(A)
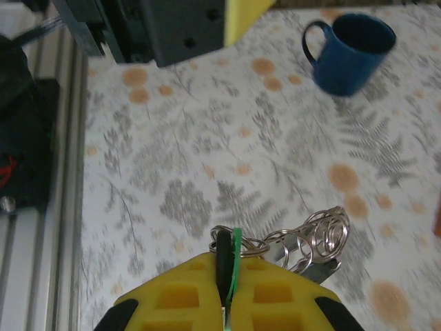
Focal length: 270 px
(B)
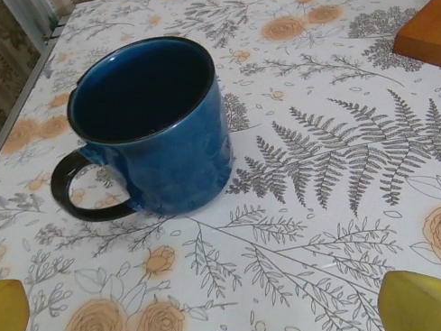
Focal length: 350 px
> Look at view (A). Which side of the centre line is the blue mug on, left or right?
right
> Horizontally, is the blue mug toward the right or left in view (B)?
left
